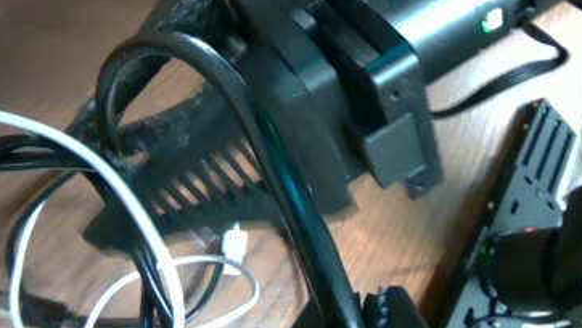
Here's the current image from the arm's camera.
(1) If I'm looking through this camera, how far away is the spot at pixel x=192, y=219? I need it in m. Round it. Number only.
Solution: 0.17
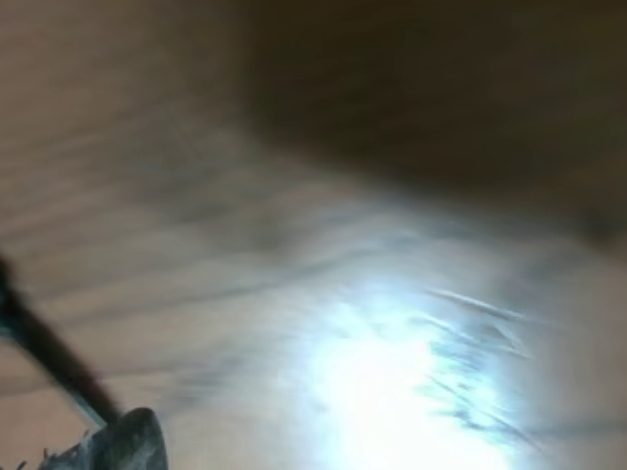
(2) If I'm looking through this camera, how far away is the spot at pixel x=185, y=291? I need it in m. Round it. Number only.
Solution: 0.14
